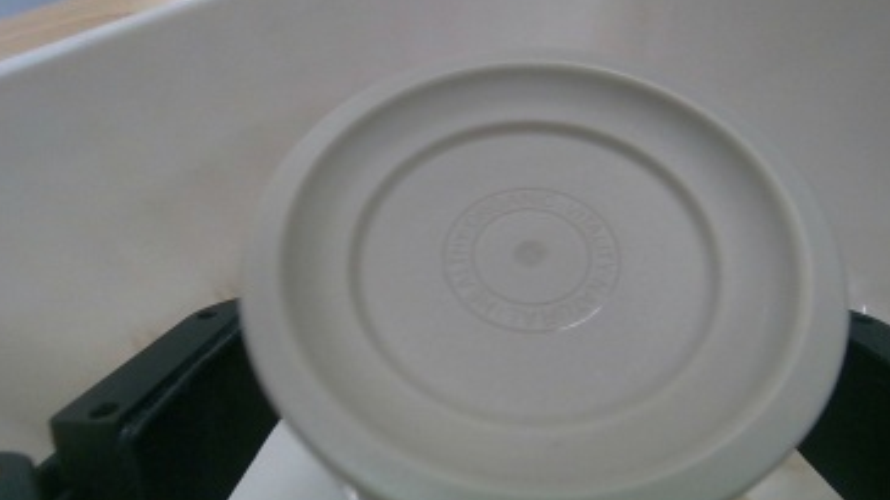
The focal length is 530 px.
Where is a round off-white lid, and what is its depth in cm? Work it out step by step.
Position in the image: (547, 320)
Edges: (245, 300), (842, 300)
Apparent size = 842 - 245 = 597 px
Actual size ≈ 7.3 cm
Distance = focal length × actual size / apparent size = 530 × 7.3 / 597 = 6.5 cm
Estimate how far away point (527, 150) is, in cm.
8.7
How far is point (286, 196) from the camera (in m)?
0.076
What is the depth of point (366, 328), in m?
0.070
